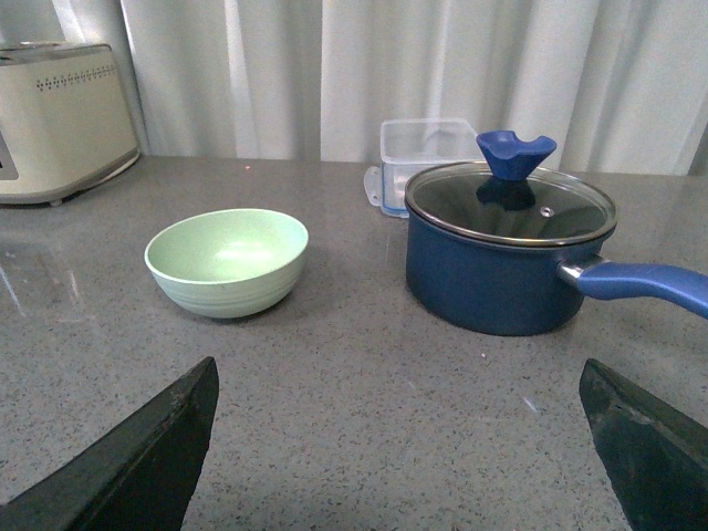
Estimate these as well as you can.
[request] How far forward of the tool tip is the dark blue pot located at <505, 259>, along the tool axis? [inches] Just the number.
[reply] 7.8
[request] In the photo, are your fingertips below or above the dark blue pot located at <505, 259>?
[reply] below
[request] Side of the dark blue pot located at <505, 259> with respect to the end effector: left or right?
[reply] right
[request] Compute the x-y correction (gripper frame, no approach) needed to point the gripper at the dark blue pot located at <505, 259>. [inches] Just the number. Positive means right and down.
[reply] (3.8, 3.1)
